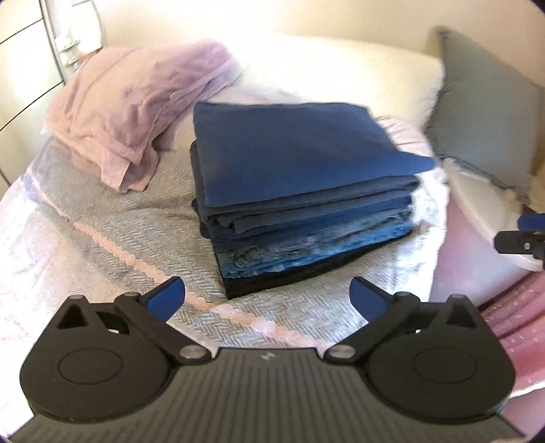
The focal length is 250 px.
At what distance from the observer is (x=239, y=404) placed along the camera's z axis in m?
0.043

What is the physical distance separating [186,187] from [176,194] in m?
0.026

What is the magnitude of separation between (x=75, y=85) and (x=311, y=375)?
3.377 feet

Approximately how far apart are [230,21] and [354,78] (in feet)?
1.798

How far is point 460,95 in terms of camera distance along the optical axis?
476 mm

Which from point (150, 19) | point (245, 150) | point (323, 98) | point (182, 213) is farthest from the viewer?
point (150, 19)

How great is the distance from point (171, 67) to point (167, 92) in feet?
0.276

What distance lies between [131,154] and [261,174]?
15.16 inches

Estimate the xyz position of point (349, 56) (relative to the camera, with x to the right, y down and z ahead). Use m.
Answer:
(0.214, -0.425, 0.556)

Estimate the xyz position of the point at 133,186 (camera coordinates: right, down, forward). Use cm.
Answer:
(-31.3, -6.9, 52.6)

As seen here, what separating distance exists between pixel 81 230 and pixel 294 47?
738mm

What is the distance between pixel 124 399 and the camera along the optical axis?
3.9 cm

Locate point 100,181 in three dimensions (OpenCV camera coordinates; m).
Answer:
(-0.455, -0.093, 0.574)

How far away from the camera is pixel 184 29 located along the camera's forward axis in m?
0.813

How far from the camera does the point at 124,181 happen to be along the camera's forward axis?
518mm

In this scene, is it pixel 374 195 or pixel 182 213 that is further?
pixel 182 213

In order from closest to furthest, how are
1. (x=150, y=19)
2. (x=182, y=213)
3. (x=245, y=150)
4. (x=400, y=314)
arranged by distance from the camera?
(x=400, y=314) → (x=245, y=150) → (x=182, y=213) → (x=150, y=19)

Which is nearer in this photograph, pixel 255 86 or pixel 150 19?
pixel 255 86

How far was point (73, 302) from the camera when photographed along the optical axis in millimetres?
73

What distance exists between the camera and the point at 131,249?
44.3cm

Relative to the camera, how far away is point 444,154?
0.551 meters

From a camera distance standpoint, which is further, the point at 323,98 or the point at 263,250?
the point at 323,98

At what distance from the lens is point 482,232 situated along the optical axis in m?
0.427
